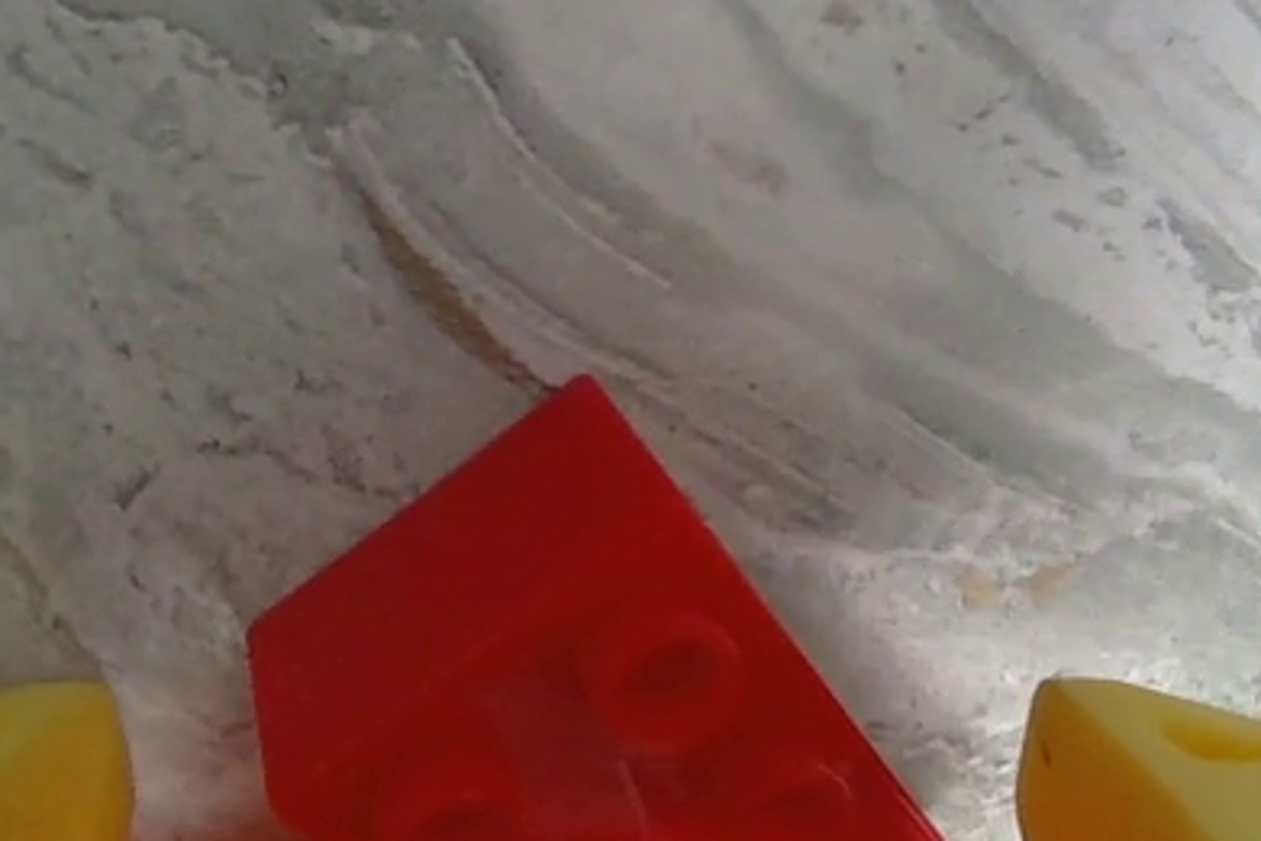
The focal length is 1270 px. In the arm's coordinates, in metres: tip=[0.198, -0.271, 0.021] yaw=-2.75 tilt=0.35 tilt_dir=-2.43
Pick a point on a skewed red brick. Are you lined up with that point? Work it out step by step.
Skewed red brick: at (469, 626)
Where the gripper would land: (568, 748)
Gap right in the image ≈ -0.009 m
Gap up in the image ≈ 0.017 m
Image right, in the arm's axes = (cos(yaw), sin(yaw)) = (cos(-2.75), sin(-2.75)) = (-0.924, -0.382)
Image up, in the arm's axes = (-sin(yaw), cos(yaw)) = (0.382, -0.924)
Move = gap right × image right + gap up × image up = -0.009 × (-0.924, -0.382) + 0.017 × (0.382, -0.924) = (0.015, -0.012) m
New position = tip + move = (0.198, -0.271) + (0.015, -0.012) = (0.213, -0.283) m
Length of the move = √(0.015² + (-0.012)²) = 0.019 m
Lined up (within 0.02 m)? 0.019 < 0.02, so yes
